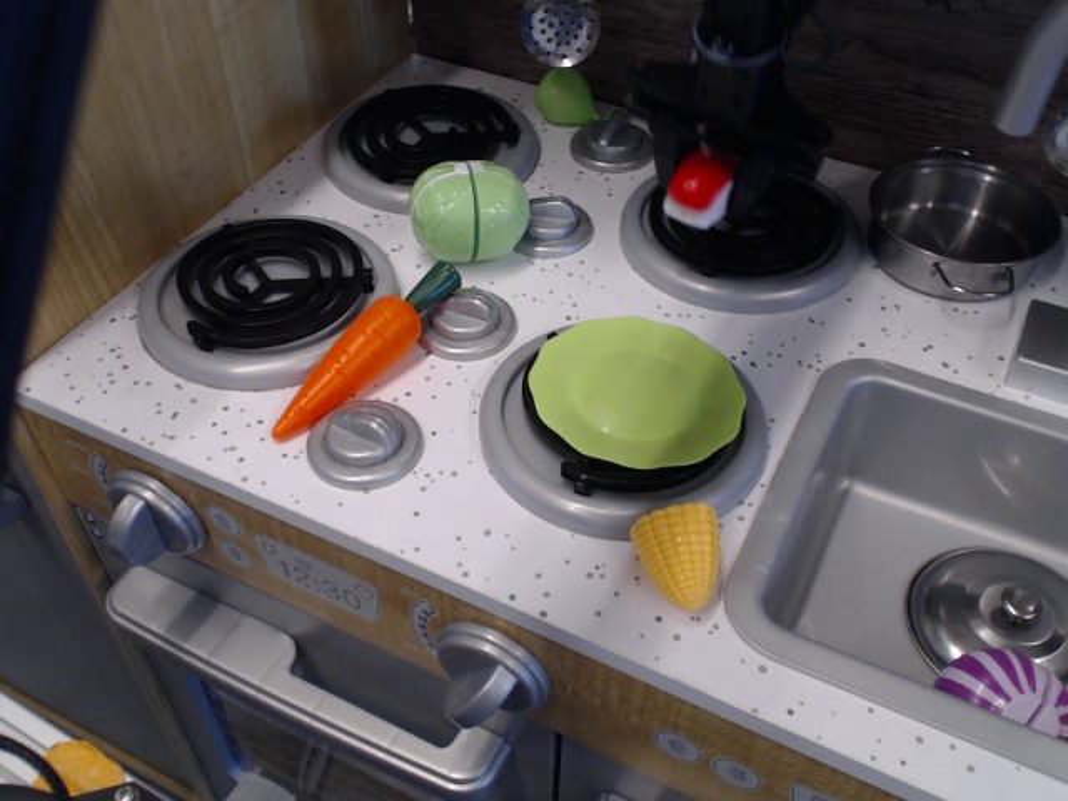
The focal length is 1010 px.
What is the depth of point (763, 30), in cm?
41.7
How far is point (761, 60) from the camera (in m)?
0.427
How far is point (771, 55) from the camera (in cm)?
42.7
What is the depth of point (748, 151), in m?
0.489
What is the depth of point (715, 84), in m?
0.456
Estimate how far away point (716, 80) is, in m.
0.453
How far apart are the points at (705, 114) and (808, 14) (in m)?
0.068
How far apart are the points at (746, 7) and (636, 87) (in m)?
0.090
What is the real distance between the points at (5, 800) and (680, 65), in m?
0.402
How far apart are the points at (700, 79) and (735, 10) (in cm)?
4.4
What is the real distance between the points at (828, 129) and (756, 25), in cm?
7.3
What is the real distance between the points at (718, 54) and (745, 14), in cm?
2.0
